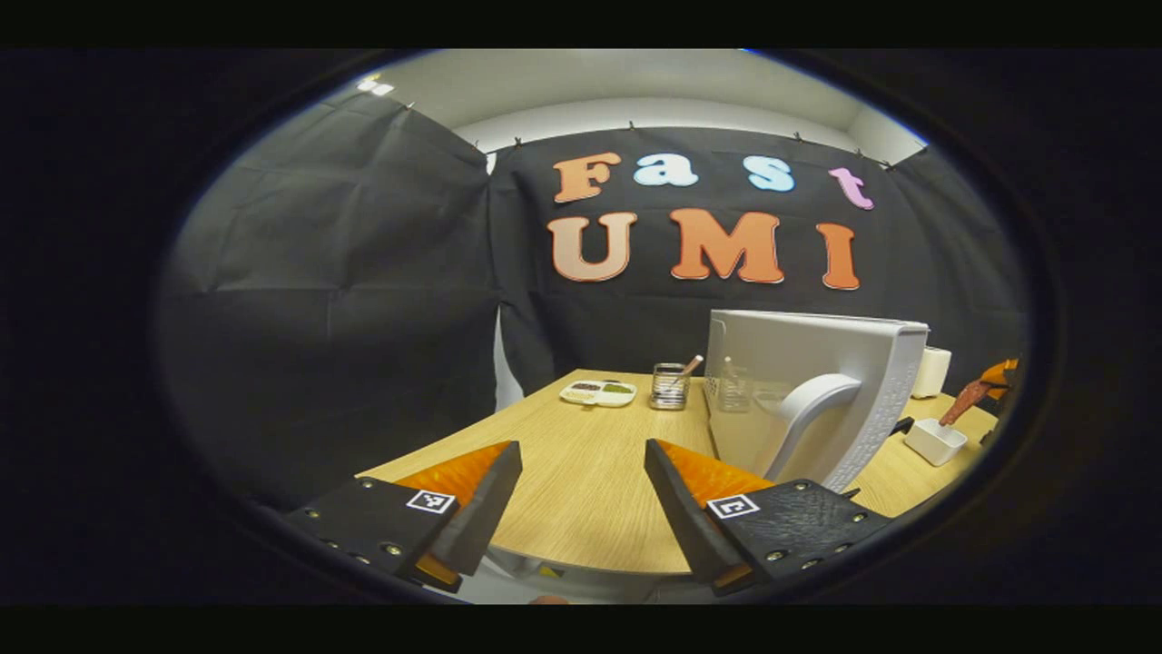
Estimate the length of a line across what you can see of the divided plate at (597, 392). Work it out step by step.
Physical span ≈ 18.5 cm
Edges: (559, 392), (635, 395)
Apparent span = √((635 − 559)² + (395 − 392)²) = 76 px
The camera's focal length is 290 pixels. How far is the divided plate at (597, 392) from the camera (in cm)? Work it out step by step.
Distance = focal length × physical span ÷ apparent span = 290 × 18.5 ÷ 76 = 70.6 cm
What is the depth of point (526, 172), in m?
1.074
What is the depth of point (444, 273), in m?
0.924
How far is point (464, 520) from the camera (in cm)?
6.9
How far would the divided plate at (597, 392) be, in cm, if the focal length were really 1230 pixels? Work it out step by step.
Distance = focal length × physical span ÷ apparent span = 1230 × 18.5 ÷ 76 = 299.4 cm
